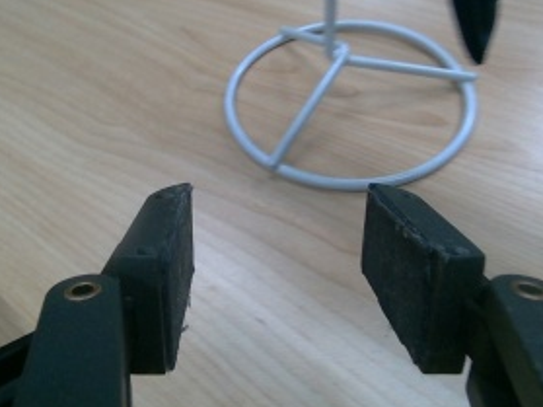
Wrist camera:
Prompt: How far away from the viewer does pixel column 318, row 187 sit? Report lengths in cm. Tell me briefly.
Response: The depth of pixel column 318, row 187 is 21 cm.

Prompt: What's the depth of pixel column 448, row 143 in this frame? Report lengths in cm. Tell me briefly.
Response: The camera sees pixel column 448, row 143 at a depth of 22 cm.

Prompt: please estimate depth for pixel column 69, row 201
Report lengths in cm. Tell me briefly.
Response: The distance between the lens and pixel column 69, row 201 is 21 cm.

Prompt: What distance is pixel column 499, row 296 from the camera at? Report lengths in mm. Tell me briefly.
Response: Relative to the camera, pixel column 499, row 296 sits at a depth of 69 mm.

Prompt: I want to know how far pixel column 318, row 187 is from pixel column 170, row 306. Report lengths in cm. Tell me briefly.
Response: Pixel column 318, row 187 and pixel column 170, row 306 are 14 cm apart.

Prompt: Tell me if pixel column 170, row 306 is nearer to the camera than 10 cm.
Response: yes

